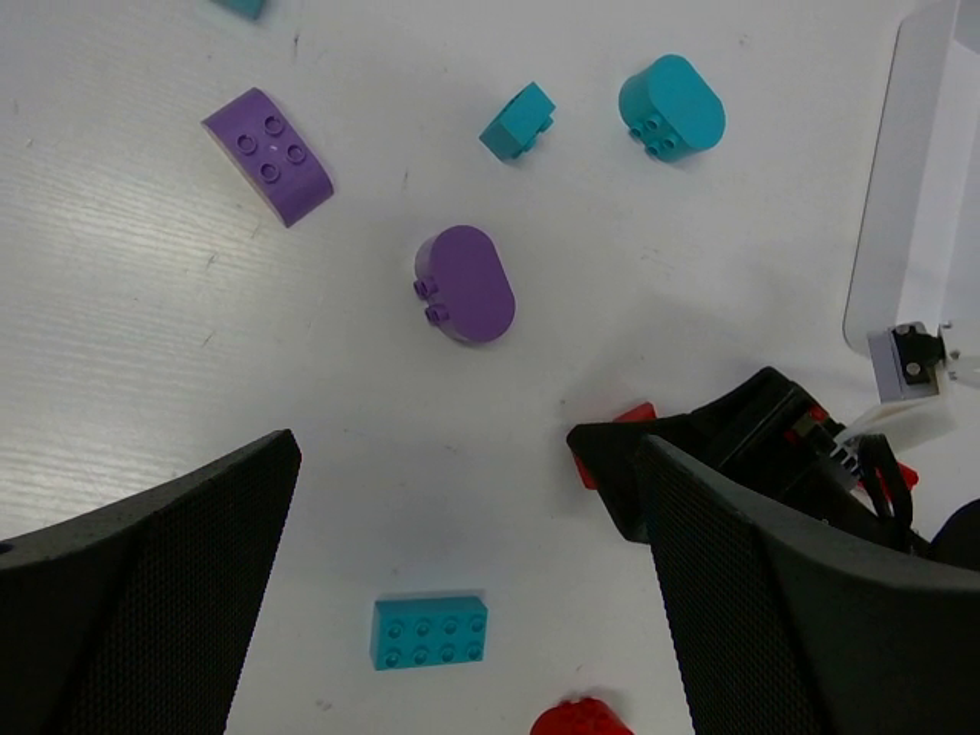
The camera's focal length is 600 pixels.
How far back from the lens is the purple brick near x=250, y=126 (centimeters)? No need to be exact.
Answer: 28 centimeters
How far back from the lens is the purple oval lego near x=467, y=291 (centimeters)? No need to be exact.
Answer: 31 centimeters
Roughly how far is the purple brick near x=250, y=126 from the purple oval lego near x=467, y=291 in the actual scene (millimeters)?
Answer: 130 millimeters
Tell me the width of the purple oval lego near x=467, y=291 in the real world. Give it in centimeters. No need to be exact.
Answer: 4 centimeters
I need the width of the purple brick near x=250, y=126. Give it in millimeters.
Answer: 32 millimeters
